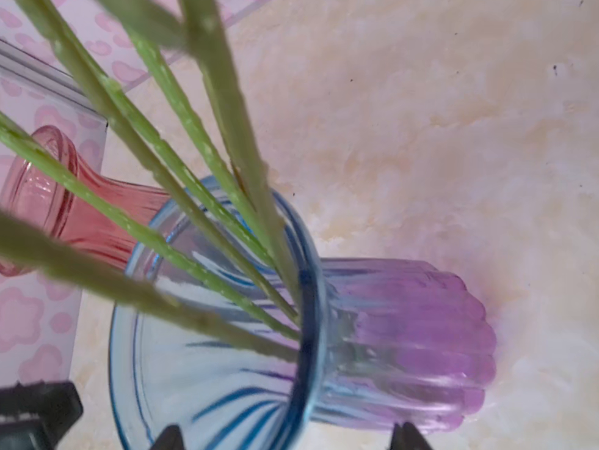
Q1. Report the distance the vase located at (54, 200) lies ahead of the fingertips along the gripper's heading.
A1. 16.8 cm forward.

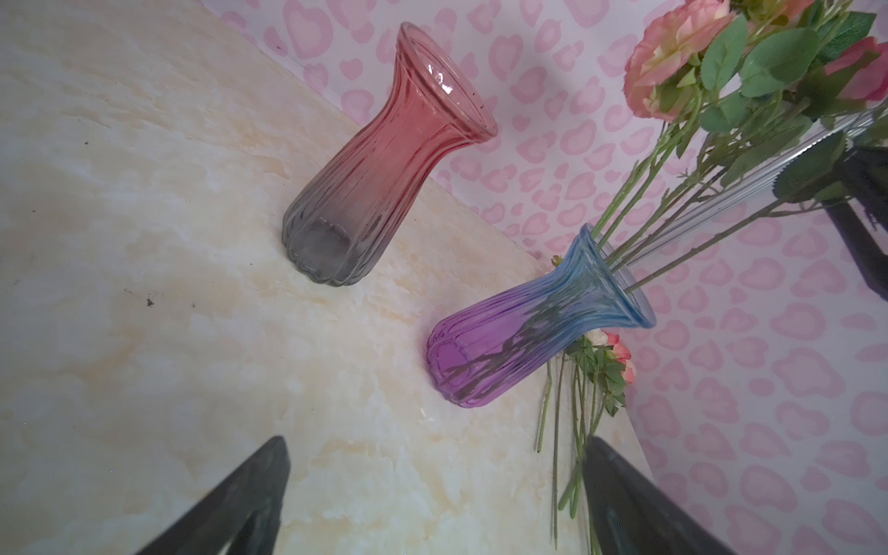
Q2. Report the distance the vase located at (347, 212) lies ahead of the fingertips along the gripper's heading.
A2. 21.1 cm forward.

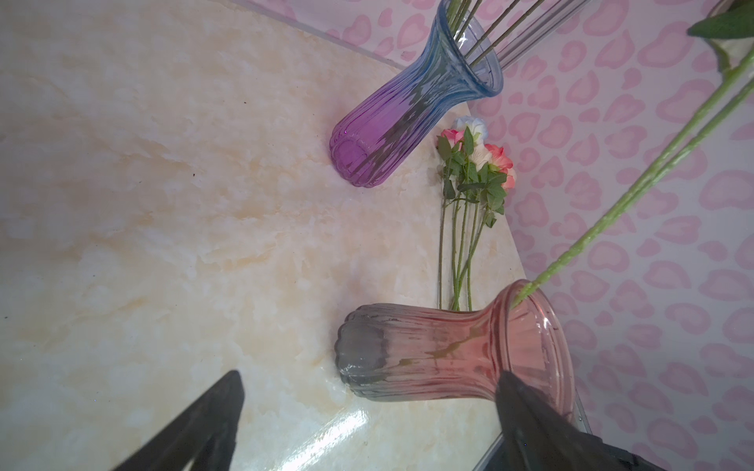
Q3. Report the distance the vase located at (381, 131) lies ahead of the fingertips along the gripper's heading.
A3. 29.7 cm forward.

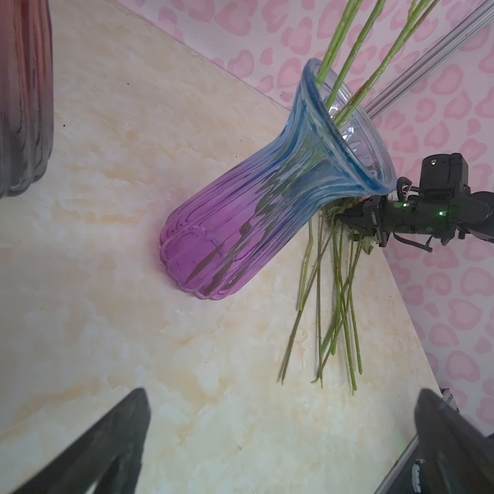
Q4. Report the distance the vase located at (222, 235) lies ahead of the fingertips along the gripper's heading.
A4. 16.3 cm forward.

